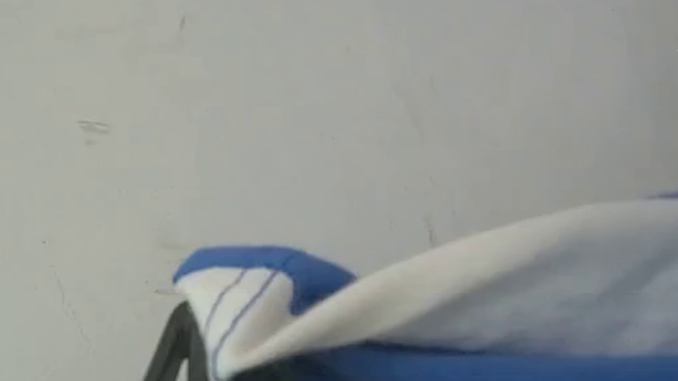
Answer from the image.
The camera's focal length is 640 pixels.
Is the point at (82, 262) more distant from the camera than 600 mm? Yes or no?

no

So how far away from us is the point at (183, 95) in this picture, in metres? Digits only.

0.292

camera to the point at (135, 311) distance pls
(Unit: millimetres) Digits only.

301

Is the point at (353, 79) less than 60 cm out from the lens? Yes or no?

yes

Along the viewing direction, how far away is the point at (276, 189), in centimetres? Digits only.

32.2

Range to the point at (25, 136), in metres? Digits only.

0.265

